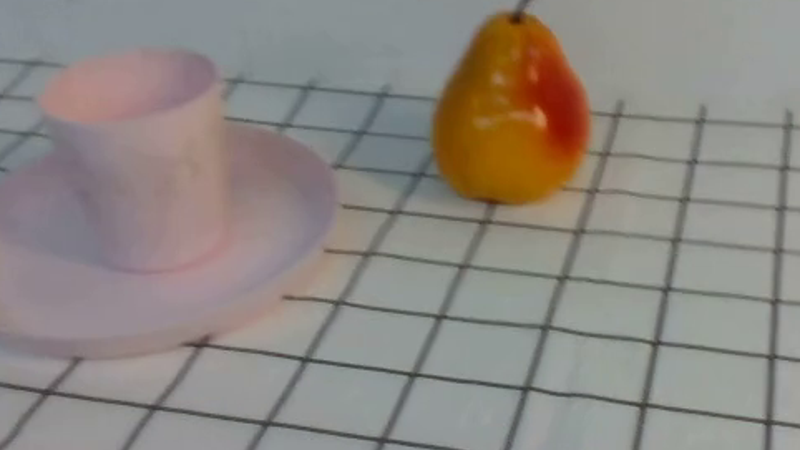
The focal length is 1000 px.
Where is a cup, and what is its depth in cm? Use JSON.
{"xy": [136, 140], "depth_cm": 41.2}
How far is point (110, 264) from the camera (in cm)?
47.0
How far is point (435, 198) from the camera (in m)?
0.514
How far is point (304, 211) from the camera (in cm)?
49.3
